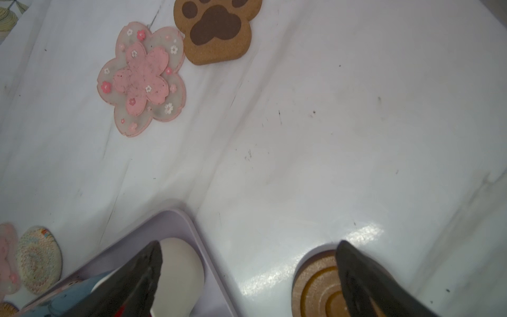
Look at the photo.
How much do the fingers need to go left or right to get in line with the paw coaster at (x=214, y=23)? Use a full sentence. The side-to-side move that centers the gripper on the paw coaster at (x=214, y=23) is 3.7 cm to the left.
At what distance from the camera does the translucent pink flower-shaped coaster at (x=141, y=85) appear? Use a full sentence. The translucent pink flower-shaped coaster at (x=141, y=85) has a depth from the camera of 25.3 cm.
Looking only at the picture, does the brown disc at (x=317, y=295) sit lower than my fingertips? Yes.
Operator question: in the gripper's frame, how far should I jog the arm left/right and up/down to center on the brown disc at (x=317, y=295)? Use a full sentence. In the tool frame, pointing the fingers straight at the brown disc at (x=317, y=295) calls for a shift of 7.5 cm to the right and 12.0 cm down.
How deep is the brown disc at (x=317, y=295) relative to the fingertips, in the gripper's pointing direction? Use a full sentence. Projected onto the approach axis, the distance from the fingertips to the brown disc at (x=317, y=295) comes to 3.7 cm.
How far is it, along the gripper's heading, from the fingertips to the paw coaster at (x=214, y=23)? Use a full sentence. The forward distance from the fingertips along the gripper's axis to the paw coaster at (x=214, y=23) is 20.2 cm.
